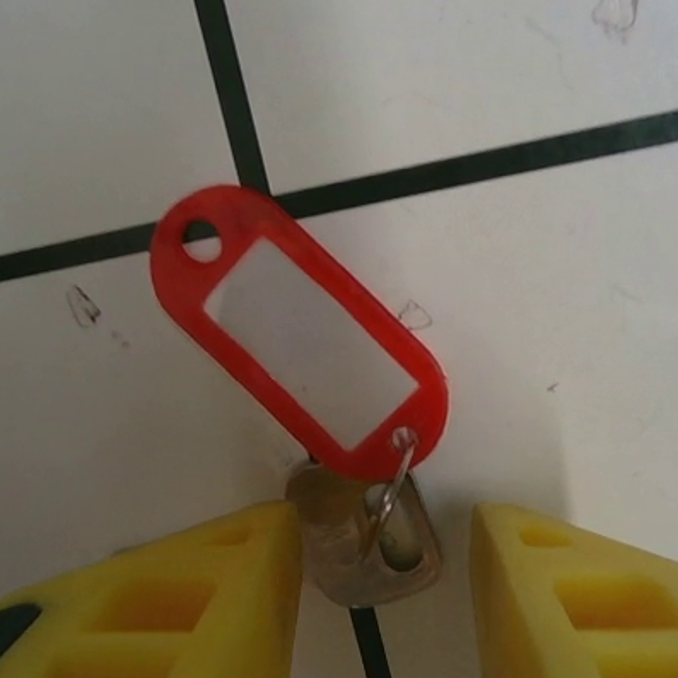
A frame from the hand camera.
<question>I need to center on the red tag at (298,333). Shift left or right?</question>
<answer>Should be left.</answer>
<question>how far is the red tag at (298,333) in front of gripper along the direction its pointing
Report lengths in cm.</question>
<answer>Approximately 1.4 cm.</answer>
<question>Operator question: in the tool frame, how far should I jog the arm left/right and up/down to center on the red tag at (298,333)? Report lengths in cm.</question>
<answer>It's 1.2 cm to the left and 2.4 cm up in the gripper's frame.</answer>
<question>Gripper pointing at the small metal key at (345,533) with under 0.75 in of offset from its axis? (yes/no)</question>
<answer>Yes.</answer>
